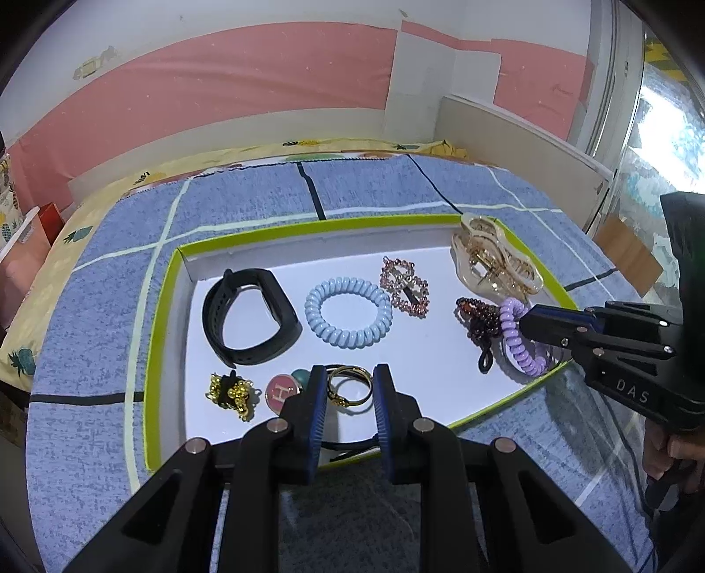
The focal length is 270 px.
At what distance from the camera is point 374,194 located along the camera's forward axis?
28.1 centimetres

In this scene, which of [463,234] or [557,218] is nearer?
[463,234]

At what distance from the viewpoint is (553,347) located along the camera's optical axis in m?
0.137

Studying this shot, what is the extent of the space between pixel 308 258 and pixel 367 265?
45 mm

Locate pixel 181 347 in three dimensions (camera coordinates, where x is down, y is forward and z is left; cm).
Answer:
(2.7, 14.1, 10.2)

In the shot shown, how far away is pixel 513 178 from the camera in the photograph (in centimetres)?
41.5

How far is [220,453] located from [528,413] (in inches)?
6.58

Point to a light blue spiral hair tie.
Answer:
[348, 313]

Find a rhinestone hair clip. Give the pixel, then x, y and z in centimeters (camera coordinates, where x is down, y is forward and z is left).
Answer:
[406,287], at (-1.1, 18.6, -4.0)

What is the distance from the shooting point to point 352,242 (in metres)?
0.204

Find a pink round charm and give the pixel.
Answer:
[282, 391]

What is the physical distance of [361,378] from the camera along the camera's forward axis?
142 mm

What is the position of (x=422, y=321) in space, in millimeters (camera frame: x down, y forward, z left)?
(12, 174, -49)

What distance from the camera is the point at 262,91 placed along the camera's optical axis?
869mm

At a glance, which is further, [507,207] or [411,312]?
[507,207]

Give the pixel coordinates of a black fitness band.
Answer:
(251, 318)

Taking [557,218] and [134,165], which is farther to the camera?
[134,165]

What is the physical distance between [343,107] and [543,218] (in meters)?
1.102

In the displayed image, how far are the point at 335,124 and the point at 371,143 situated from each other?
0.204m

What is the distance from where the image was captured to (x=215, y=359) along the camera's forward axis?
0.143 metres

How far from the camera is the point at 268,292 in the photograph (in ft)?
0.515
